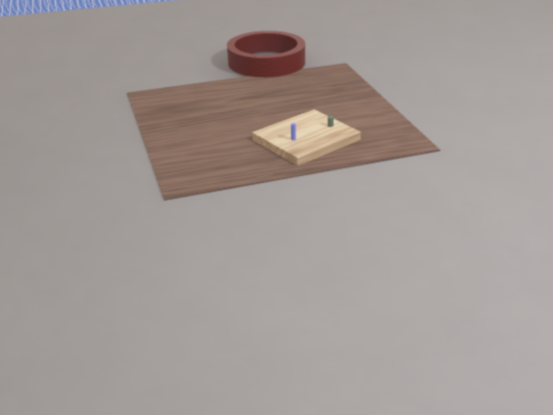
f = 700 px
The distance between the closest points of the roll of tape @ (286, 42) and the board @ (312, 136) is 11.7cm.
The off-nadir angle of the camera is 58 deg.
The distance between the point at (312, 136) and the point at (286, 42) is 24.9cm.
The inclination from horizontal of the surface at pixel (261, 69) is 90 deg.
